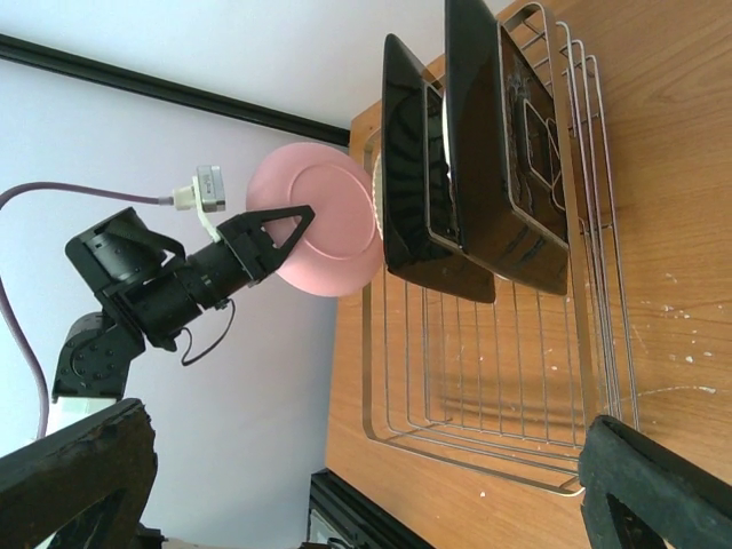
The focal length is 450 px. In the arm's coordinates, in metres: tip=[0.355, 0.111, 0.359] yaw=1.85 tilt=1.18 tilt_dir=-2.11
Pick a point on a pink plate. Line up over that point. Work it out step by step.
Pink plate: at (336, 257)
Going straight down, the gripper lands: right of the image
Offset right in the image ≈ -0.360 m
Offset up in the image ≈ 0.156 m
Image right, in the arm's axes = (cos(yaw), sin(yaw)) = (cos(1.85), sin(1.85)) = (-0.276, 0.961)
Image up, in the arm's axes = (-sin(yaw), cos(yaw)) = (-0.961, -0.276)
Move = offset right · image right + offset up · image up = -0.360 · (-0.276, 0.961) + 0.156 · (-0.961, -0.276) = (-0.051, -0.389) m
Goal = tip + move = (0.355, 0.111) + (-0.051, -0.389) = (0.304, -0.278) m
Distance to move = √((-0.051)² + (-0.389)²) = 0.392 m
Lined up before moving (within 0.02 m)? 0.392 ≥ 0.02, so no
